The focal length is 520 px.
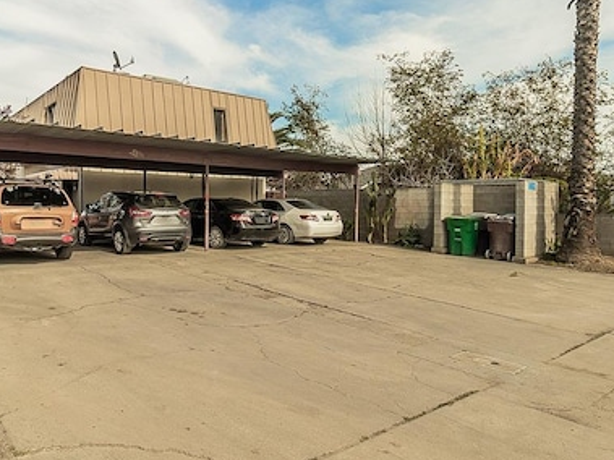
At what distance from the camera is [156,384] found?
13.6 feet

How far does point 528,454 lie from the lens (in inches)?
136

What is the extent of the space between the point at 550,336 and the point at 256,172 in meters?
14.1

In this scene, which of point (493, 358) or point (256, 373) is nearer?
point (256, 373)

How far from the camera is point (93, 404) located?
12.0 feet

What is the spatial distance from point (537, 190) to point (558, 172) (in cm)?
679

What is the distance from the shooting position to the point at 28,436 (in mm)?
3115

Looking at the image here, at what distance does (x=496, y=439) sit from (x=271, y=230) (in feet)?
38.0

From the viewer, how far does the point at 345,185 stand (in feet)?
82.4

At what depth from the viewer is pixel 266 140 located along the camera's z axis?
22.1 m

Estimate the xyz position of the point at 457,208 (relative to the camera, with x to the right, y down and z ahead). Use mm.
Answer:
(4162, -643, 15263)

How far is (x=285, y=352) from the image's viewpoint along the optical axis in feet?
17.3

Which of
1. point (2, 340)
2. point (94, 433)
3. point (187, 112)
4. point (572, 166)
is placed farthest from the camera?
point (187, 112)

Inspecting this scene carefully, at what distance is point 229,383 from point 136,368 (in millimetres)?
872

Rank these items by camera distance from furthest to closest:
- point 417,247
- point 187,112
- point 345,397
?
point 187,112 → point 417,247 → point 345,397

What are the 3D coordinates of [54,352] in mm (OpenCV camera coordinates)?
(-2462, 1190, 4781)

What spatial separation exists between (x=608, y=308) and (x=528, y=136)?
14.1m

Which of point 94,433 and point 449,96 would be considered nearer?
point 94,433

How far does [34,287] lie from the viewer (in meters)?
7.79

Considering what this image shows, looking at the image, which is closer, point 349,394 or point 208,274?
point 349,394

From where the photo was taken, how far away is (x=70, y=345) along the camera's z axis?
5.01 m

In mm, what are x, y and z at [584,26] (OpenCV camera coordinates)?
(6243, -4676, 12598)

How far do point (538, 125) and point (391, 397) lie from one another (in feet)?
62.3
